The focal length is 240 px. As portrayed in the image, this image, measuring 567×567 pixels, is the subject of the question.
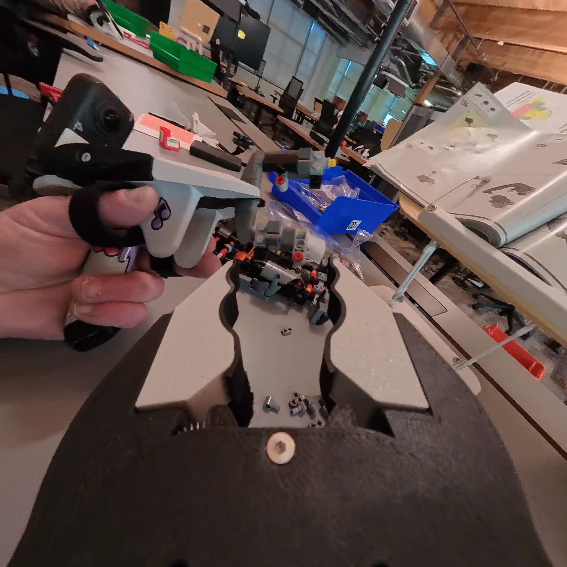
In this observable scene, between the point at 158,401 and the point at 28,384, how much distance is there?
0.182 meters

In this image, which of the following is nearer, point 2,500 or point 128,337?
point 2,500

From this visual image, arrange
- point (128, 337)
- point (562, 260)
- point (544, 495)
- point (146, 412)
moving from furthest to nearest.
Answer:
1. point (544, 495)
2. point (562, 260)
3. point (128, 337)
4. point (146, 412)

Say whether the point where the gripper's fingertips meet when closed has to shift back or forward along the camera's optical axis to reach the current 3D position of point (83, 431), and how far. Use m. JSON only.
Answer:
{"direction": "back", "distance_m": 0.097}

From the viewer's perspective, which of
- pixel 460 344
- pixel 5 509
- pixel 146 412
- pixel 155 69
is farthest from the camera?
pixel 155 69

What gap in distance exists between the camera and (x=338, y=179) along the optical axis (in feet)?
2.352

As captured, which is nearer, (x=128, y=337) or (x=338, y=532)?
(x=338, y=532)

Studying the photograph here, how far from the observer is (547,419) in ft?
1.285

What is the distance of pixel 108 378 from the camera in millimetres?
68

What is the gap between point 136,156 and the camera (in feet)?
0.457

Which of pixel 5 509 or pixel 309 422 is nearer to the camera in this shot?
pixel 5 509

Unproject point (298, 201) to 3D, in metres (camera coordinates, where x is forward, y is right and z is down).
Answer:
(0.533, 0.033, -0.184)

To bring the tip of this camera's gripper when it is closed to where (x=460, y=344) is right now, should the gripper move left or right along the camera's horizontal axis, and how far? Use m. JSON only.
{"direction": "right", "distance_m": 0.337}

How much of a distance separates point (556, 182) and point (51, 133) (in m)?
0.482

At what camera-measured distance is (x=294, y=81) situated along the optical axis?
14.892 feet

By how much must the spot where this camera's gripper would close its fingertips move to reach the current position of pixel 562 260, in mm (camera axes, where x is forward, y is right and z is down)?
(85, 278, -8)

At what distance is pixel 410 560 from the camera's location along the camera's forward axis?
3.7 centimetres

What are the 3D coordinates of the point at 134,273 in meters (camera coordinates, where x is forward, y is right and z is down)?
(0.170, -0.106, -0.007)

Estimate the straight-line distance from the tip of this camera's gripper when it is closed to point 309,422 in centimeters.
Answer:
16.7

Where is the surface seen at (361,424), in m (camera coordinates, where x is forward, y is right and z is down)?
(0.067, 0.022, 0.040)

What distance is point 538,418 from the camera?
38.4cm

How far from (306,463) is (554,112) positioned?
1.879ft

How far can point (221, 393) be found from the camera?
2.71 inches

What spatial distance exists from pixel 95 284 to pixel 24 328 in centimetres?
5.7

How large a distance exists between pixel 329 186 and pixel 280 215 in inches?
8.99

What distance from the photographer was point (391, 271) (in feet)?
1.888

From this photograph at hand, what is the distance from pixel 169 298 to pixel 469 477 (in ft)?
0.886
